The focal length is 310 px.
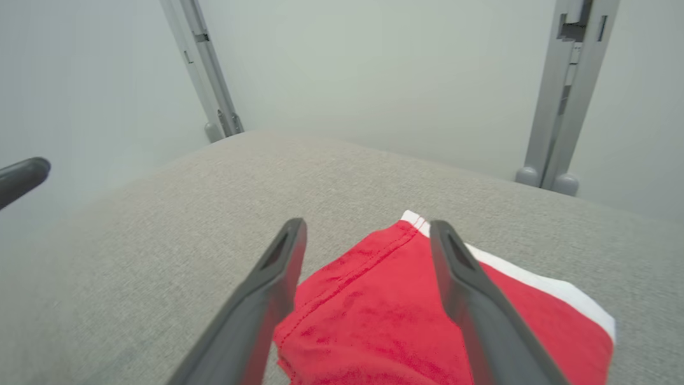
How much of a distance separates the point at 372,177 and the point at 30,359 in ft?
1.190

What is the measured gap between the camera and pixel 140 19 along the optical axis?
33.30 inches

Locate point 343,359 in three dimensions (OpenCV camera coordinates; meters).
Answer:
(0.001, 0.080, 0.149)

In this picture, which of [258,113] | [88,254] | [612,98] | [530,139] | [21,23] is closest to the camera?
[88,254]

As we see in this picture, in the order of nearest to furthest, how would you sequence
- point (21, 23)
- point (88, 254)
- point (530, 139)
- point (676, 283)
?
point (676, 283), point (88, 254), point (530, 139), point (21, 23)

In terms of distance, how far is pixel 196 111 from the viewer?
1045 millimetres

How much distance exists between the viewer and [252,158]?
492 mm

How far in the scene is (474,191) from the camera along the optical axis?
340 mm

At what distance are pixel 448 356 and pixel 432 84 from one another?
1.931 ft

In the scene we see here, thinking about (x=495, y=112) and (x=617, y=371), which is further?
(x=495, y=112)

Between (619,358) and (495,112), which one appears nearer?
(619,358)

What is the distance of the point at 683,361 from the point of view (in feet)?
0.539

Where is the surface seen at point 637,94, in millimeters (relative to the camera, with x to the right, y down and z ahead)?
(440, -147, 442)

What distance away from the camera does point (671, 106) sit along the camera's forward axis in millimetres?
422

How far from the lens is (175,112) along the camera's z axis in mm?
991

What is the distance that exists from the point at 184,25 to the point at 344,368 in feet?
3.515

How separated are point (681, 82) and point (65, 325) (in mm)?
778

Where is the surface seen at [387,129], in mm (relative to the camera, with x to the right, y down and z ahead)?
(112, -152, 769)

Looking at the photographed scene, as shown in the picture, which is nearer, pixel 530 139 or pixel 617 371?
pixel 617 371

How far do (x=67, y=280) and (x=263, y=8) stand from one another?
74.6 cm

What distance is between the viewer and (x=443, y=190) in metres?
0.346

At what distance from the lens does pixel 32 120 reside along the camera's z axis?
732 mm

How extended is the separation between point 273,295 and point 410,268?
0.441 feet
